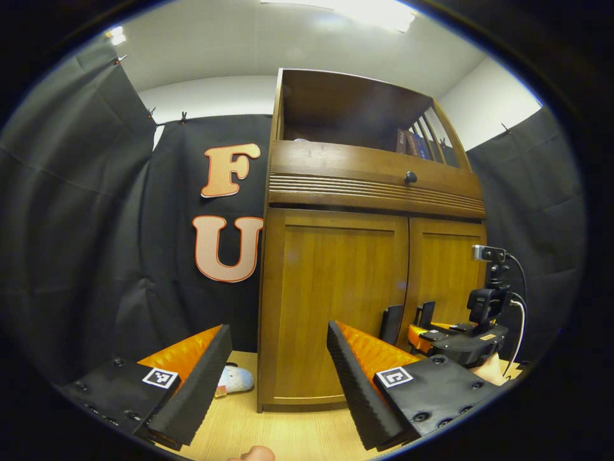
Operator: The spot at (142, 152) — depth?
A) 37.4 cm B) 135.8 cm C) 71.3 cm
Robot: C
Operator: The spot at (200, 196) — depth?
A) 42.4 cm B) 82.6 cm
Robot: B
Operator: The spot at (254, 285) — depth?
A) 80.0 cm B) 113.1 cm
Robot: A
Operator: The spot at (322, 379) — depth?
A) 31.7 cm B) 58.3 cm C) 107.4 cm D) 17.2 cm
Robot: A
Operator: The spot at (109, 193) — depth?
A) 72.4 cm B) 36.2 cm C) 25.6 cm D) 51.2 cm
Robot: D
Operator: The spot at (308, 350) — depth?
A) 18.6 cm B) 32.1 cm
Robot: B
